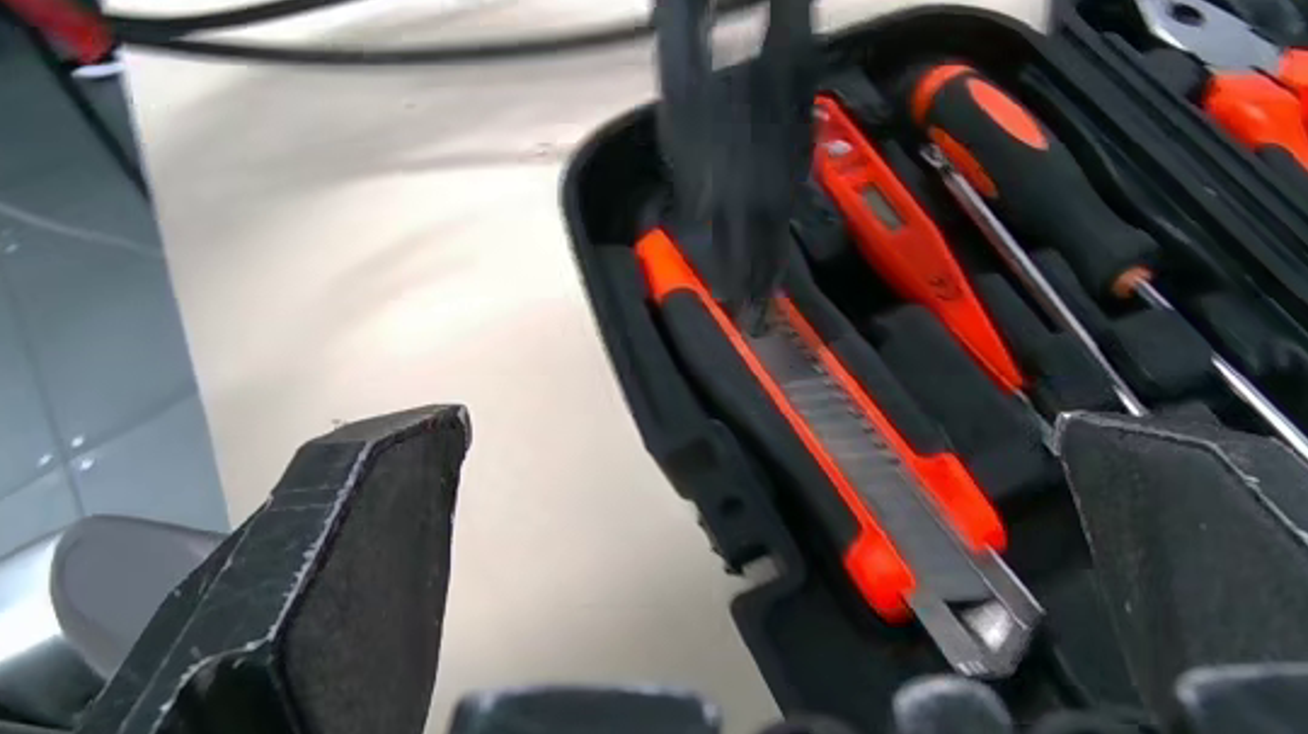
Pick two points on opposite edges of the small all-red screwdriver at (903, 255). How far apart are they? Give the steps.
Real size: about 1.9 cm
Opposite edges: (877, 275), (938, 230)
Size in pixels = sqrt((938 - 877)^2 + (275 - 230)^2) = 76 px
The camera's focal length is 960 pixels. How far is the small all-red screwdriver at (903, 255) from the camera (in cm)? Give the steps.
Depth = focal length * real size / size in pixels = 960 * 1.9 / 76 = 24.0 cm
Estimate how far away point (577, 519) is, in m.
0.223
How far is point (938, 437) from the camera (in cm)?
19.9
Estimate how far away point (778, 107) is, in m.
0.185
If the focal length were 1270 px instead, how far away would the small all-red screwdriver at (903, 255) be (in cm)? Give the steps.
Depth = focal length * real size / size in pixels = 1270 * 1.9 / 76 = 31.8 cm
